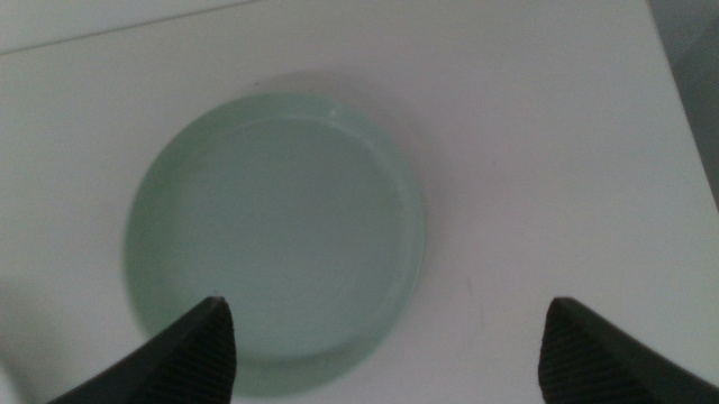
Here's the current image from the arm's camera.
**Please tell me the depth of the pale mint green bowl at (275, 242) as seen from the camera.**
approximately 31.7 centimetres

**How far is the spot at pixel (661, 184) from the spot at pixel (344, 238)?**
approximately 19.0 centimetres

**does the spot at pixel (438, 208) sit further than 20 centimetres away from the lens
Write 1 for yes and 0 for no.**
1

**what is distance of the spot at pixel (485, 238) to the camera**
approximately 30.5 centimetres

